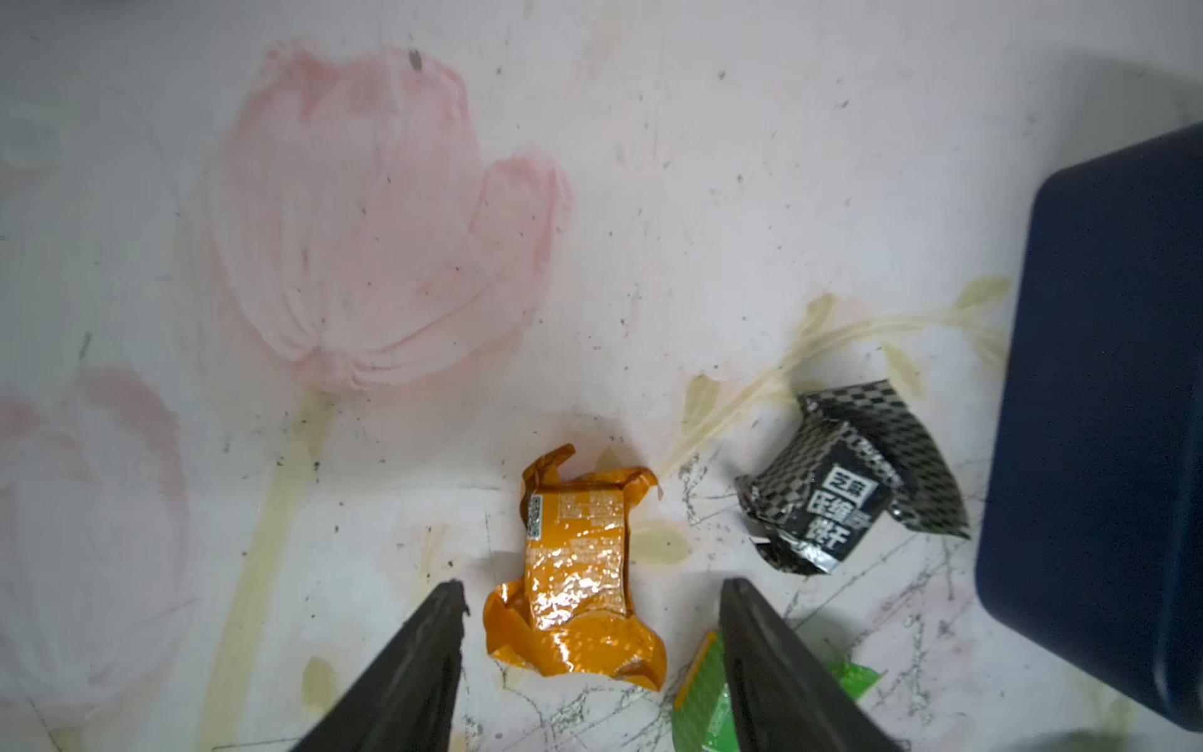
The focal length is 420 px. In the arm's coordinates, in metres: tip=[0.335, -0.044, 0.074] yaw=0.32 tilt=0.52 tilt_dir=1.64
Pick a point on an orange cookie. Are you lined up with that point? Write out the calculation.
Orange cookie: at (577, 573)
Where the gripper would land: (575, 539)
Offset right in the image ≈ 0.001 m
Offset up in the image ≈ -0.011 m
Image right, in the arm's axes = (cos(yaw), sin(yaw)) = (cos(0.32), sin(0.32)) = (0.949, 0.315)
Image up, in the arm's axes = (-sin(yaw), cos(yaw)) = (-0.315, 0.949)
Move = offset right × image right + offset up × image up = 0.001 × (0.949, 0.315) + (-0.011) × (-0.315, 0.949) = (0.004, -0.010) m
New position = tip + move = (0.335, -0.044) + (0.004, -0.010) = (0.339, -0.054) m
Length of the move = √(0.004² + (-0.010)²) = 0.011 m
Lined up (within 0.02 m)? 0.011 < 0.02, so yes
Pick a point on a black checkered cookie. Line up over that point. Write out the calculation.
Black checkered cookie: at (845, 495)
Where the gripper would land: (575, 539)
Offset right in the image ≈ 0.093 m
Offset up in the image ≈ 0.009 m
Image right, in the arm's axes = (cos(yaw), sin(yaw)) = (cos(0.32), sin(0.32)) = (0.949, 0.315)
Image up, in the arm's axes = (-sin(yaw), cos(yaw)) = (-0.315, 0.949)
Move = offset right × image right + offset up × image up = 0.093 × (0.949, 0.315) + 0.009 × (-0.315, 0.949) = (0.085, 0.038) m
New position = tip + move = (0.335, -0.044) + (0.085, 0.038) = (0.420, -0.006) m
Length of the move = √(0.085² + 0.038²) = 0.093 m
Lined up to begin with (within 0.02 m)? 0.093 ≥ 0.02, so no
